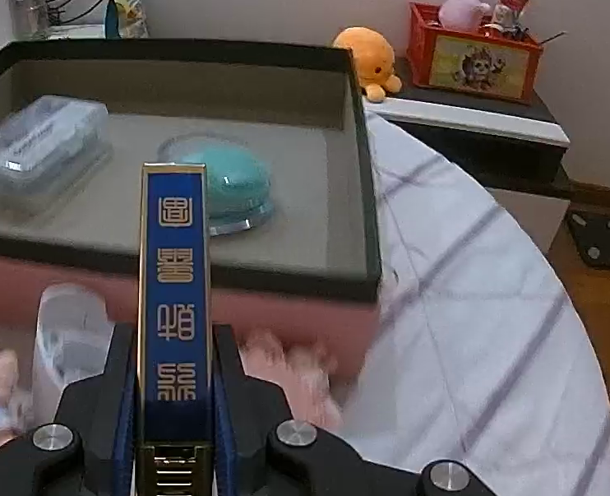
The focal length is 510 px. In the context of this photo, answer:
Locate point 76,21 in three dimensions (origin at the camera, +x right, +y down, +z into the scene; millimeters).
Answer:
(-643, -668, 1267)

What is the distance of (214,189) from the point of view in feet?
0.853

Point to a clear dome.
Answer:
(221, 177)

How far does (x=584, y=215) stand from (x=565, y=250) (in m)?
0.226

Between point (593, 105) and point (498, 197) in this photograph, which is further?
point (593, 105)

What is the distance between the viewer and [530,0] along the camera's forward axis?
1220 mm

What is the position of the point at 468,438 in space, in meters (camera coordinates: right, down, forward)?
(0.072, 0.078, 0.196)

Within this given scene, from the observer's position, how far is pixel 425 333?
237 mm

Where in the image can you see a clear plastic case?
[40,144]

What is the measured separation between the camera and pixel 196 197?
120 mm

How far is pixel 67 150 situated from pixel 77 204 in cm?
3.5

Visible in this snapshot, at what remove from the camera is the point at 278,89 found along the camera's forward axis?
36.3cm

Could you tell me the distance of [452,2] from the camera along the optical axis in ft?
3.677

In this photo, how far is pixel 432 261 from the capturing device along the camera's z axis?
0.274 m

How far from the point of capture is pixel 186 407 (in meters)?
0.094

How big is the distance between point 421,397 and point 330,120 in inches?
8.86

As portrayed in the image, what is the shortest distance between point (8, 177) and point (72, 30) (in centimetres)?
122.2

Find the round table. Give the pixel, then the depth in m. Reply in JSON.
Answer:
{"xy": [509, 308], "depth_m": 0.252}

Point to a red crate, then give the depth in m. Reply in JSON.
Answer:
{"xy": [476, 53], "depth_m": 1.124}

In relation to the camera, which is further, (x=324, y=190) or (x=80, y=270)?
(x=324, y=190)

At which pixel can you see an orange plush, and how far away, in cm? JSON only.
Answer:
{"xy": [369, 53], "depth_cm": 106.5}

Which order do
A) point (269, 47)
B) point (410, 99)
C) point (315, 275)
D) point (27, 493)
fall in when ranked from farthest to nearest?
point (410, 99) > point (269, 47) > point (315, 275) > point (27, 493)
